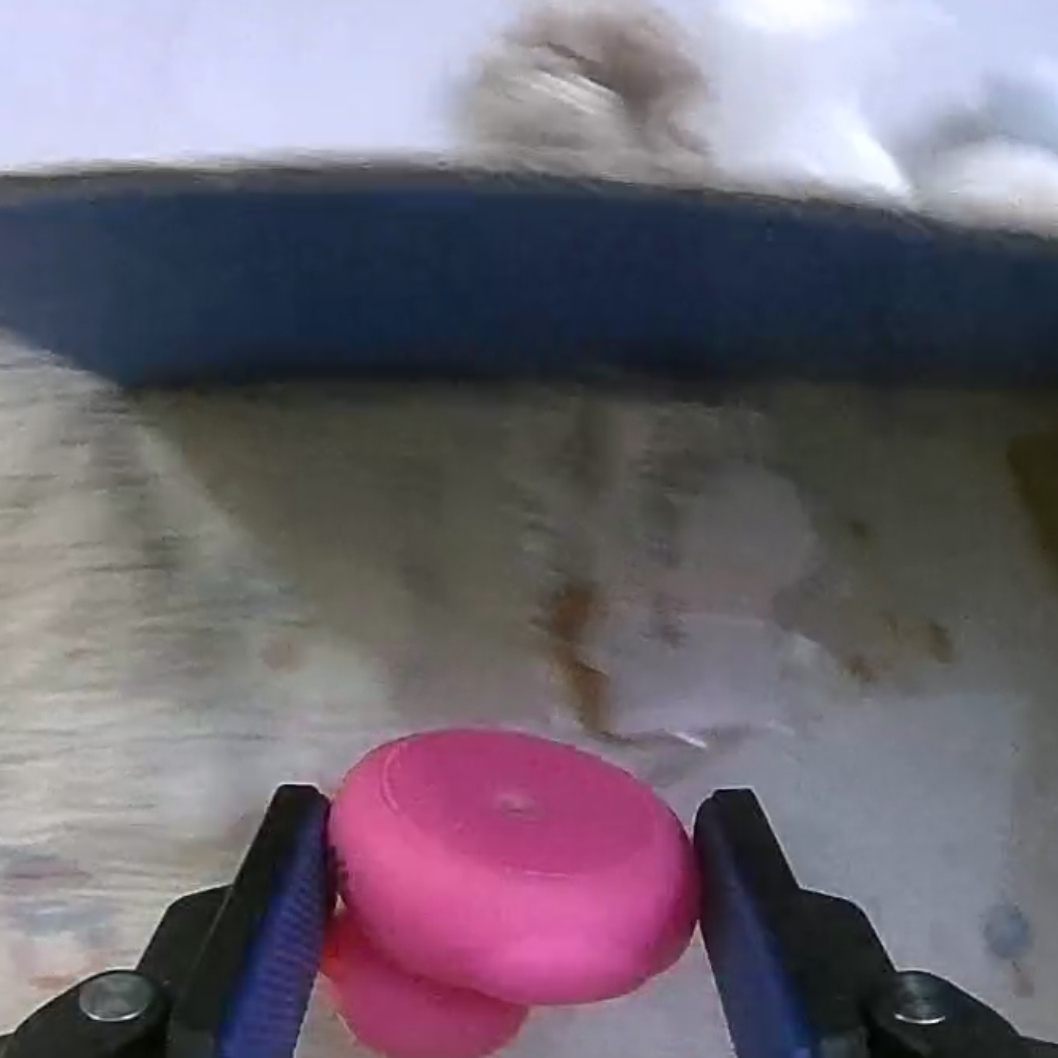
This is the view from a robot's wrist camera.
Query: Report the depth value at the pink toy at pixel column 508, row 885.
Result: 10.0 centimetres.
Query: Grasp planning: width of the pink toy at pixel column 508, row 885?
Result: 4.1 centimetres.
